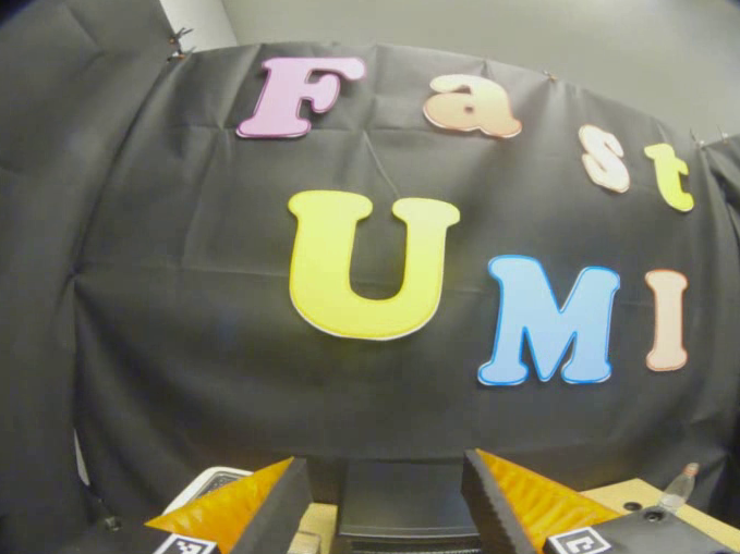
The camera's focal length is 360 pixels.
The camera is separated from the spot at pixel (361, 421) by 648 mm.
The Euclidean distance from the spot at pixel (384, 489) to the spot at pixel (134, 513) measures 777 mm.
The estimated depth of the spot at pixel (134, 513) from the camera is 571 mm.
The spot at pixel (384, 489) appears at a camera distance of 441 mm.
In the real scene, the spot at pixel (361, 421) and the spot at pixel (348, 331) are separated by 214 mm, point to point.
The spot at pixel (178, 152) lies at roughly 728 mm from the camera.
The straight-line distance between the spot at pixel (245, 315) and the spot at pixel (488, 402) is 546 mm.
The spot at pixel (245, 315) has a depth from the camera of 668 mm.
